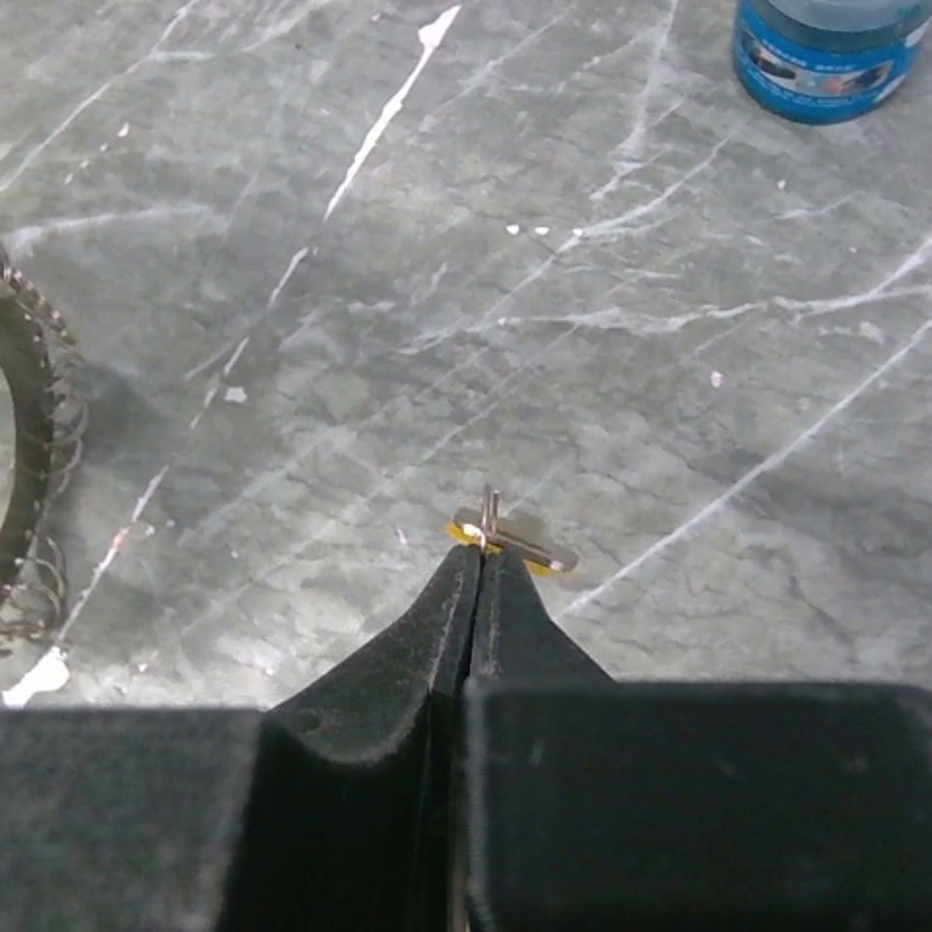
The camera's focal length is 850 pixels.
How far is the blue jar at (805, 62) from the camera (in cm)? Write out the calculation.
Actual size ~ 5.8 cm
Endpoints: (734, 62), (913, 62)
Size in pixels = 913 - 734 = 179 px
Depth = focal length * actual size / size in pixels = 850 * 5.8 / 179 = 27.5 cm
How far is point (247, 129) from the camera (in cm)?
33.9
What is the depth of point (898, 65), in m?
0.277
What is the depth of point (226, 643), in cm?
30.4
